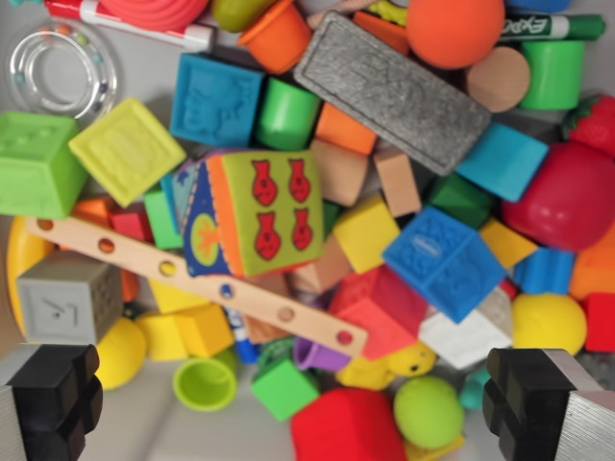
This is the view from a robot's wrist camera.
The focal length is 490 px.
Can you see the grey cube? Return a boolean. True
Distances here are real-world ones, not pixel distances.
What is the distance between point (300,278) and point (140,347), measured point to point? Approx. 14.8 cm
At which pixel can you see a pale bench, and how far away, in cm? Pale bench not visible
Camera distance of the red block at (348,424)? Approx. 41.1 cm
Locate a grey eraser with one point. (392,89)
